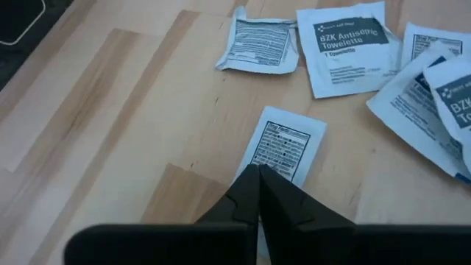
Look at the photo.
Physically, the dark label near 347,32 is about 1.4 in in length.
